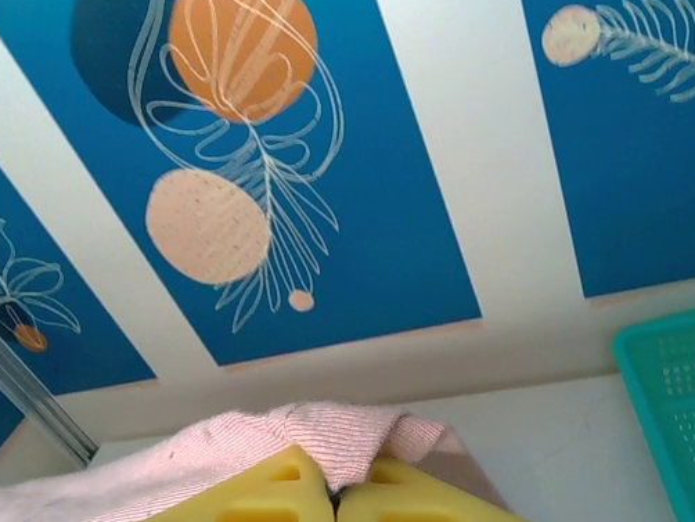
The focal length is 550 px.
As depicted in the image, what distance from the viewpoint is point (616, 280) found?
646 mm

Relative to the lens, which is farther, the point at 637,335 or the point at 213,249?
the point at 213,249

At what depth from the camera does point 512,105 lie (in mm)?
559

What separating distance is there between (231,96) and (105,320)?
0.439 m

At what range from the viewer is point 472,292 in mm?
690

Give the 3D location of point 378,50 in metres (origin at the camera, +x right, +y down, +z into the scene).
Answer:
(0.031, -0.210, 0.551)

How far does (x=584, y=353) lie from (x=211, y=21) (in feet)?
1.969

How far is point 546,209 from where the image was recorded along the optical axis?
0.613m

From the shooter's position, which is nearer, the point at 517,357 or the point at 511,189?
the point at 511,189

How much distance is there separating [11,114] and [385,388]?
620mm

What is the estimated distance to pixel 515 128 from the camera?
570 mm

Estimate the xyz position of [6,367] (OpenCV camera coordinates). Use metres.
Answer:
(-0.601, 0.187, 0.926)

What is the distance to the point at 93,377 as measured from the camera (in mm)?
922

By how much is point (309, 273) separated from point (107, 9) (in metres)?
0.378

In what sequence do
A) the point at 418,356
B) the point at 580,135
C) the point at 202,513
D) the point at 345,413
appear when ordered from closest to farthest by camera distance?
the point at 202,513, the point at 345,413, the point at 580,135, the point at 418,356

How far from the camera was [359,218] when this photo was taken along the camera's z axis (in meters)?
0.659

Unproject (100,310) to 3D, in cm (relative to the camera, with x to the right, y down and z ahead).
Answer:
(-38.3, 7.7, 82.7)

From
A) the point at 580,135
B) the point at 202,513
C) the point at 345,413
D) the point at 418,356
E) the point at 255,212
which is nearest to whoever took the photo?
the point at 202,513

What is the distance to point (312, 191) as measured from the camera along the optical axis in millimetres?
651

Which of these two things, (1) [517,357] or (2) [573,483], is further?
(1) [517,357]

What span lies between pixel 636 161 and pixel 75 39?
0.615m

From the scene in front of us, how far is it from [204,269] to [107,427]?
46.8 centimetres

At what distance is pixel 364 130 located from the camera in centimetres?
59.9
